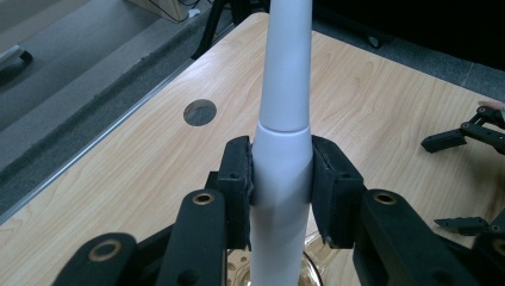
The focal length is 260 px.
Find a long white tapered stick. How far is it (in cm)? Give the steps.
Pixel: (282, 142)
Endpoints: (254, 142), (311, 143)
Span in pixels = √((311 − 254)² + (143 − 142)²) = 57 px
Physical span ≈ 1.9 cm
Distance from the camera = focal length × physical span ÷ span in pixels = 260 × 1.9 ÷ 57 = 8.7 cm
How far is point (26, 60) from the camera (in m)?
1.394
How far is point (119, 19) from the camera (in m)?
1.510
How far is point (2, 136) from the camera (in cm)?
113.9
